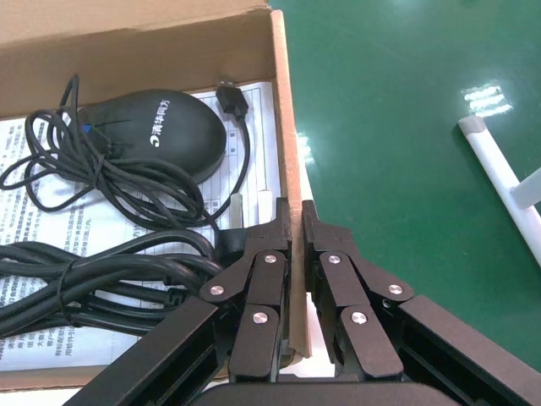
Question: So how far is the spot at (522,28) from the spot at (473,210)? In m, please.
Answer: They're about 0.588 metres apart.

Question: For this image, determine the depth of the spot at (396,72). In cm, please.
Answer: Estimated at 100.8 centimetres.

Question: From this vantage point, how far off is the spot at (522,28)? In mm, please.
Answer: Depth: 1031 millimetres.

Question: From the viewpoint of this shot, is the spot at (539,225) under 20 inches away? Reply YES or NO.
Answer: NO

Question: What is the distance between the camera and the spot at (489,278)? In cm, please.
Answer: Close to 80.7 centimetres.

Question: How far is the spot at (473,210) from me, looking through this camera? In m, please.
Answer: 0.862 metres from the camera.

